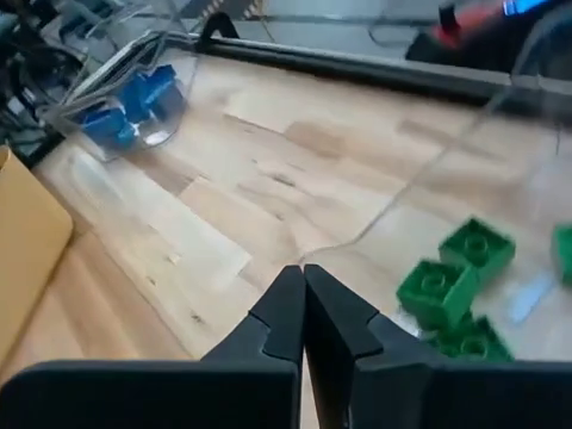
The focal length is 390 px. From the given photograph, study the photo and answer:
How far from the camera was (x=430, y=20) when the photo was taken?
6.098ft

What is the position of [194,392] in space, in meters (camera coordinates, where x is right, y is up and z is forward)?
(-0.008, -0.016, 0.033)

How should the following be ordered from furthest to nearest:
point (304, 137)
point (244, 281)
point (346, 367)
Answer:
point (304, 137) → point (244, 281) → point (346, 367)

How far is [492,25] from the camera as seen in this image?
1.11 meters

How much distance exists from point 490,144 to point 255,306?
0.31 meters

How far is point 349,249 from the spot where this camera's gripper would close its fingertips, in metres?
0.21

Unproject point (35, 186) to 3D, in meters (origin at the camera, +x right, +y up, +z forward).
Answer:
(-0.289, 0.032, 0.423)

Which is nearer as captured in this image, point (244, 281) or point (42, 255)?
point (244, 281)

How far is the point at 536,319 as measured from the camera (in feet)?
0.78

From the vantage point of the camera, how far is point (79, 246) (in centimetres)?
44.9

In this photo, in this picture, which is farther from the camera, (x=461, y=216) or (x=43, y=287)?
(x=43, y=287)

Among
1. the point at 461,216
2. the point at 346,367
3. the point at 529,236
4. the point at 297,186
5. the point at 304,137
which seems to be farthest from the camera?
the point at 304,137

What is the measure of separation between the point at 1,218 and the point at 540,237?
48.0 cm

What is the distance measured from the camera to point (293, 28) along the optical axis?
231.5cm

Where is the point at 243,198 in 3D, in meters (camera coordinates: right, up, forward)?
(-0.044, 0.016, 0.394)

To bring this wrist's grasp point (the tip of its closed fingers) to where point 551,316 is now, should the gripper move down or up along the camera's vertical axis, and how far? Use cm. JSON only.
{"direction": "down", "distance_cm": 4.2}

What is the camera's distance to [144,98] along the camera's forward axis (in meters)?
0.56

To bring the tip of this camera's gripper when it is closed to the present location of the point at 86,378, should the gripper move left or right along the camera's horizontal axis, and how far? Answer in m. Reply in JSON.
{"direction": "left", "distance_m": 0.021}

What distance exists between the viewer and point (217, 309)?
325mm

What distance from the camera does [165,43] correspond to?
712 mm

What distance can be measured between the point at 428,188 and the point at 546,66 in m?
1.28

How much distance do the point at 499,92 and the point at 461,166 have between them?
0.252 feet

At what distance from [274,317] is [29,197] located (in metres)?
0.45

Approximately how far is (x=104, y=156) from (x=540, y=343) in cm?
55.5

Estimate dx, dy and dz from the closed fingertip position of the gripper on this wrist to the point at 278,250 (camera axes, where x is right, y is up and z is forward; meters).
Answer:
(-0.011, -0.013, 0.229)

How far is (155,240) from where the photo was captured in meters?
0.41

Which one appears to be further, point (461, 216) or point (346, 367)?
point (461, 216)
